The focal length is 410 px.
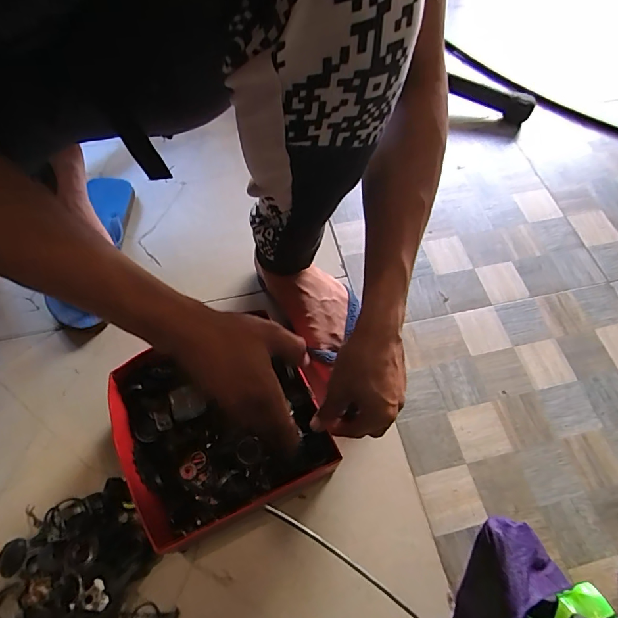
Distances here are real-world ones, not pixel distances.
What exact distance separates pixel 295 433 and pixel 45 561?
29.0 centimetres

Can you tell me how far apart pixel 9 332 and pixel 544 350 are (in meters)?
0.76

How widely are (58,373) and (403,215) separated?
1.606ft

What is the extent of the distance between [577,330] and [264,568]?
21.05 inches

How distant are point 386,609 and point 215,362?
0.33 metres

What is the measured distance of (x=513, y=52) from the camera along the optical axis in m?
1.44

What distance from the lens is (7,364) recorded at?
561 millimetres

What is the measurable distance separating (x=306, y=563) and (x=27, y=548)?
30.4 centimetres

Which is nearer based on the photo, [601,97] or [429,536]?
[429,536]

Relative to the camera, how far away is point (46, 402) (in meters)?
0.54

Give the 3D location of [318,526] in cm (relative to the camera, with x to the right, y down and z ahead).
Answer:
(1.1, 25.5, 48.4)

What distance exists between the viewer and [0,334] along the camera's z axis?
58.1cm

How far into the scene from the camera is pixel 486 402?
548mm

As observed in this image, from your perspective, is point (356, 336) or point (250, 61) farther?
point (356, 336)

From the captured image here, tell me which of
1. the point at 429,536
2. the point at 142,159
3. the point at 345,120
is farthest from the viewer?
the point at 429,536

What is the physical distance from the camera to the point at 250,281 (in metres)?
0.62

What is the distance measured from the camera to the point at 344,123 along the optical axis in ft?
0.91

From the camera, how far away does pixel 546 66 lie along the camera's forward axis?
4.319ft

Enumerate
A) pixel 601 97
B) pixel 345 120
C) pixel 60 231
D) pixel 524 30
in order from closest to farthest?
1. pixel 345 120
2. pixel 60 231
3. pixel 601 97
4. pixel 524 30

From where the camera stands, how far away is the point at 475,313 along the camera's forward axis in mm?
617

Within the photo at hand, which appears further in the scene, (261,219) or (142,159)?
(261,219)

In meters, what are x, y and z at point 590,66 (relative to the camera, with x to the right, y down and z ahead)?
(0.802, -0.692, 1.178)

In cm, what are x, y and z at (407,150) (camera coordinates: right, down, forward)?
(8.8, -14.1, 36.9)
